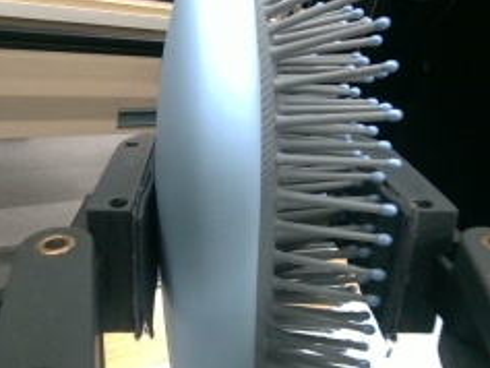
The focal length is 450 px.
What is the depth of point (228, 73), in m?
0.07
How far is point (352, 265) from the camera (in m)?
0.08
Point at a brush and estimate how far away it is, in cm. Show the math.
Pixel: (298, 195)
Edge pixels: (155, 168), (384, 178)
Apparent size = √((384 - 155)² + (178 - 168)²) = 229 px
Real size ≈ 4.3 cm
Depth = focal length × real size / apparent size = 450 × 4.3 / 229 = 8.4 cm
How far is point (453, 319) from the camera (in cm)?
7.2
